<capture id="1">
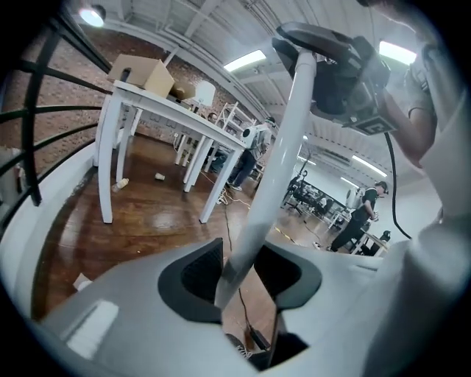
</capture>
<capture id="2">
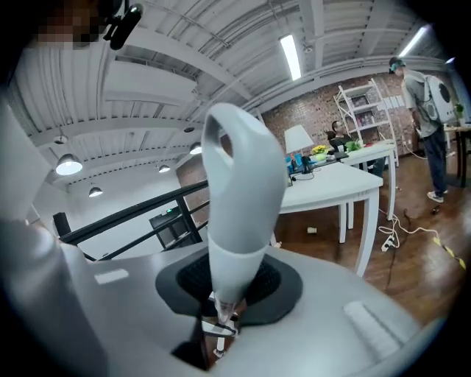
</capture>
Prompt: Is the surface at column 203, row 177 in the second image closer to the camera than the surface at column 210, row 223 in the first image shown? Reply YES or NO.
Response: NO

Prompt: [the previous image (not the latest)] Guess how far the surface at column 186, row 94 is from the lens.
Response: 585 millimeters

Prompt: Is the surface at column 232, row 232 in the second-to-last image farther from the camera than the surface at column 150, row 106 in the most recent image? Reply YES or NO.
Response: NO

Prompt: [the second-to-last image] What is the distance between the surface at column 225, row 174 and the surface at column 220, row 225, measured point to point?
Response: 538 millimeters

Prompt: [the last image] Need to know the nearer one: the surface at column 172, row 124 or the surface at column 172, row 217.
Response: the surface at column 172, row 124

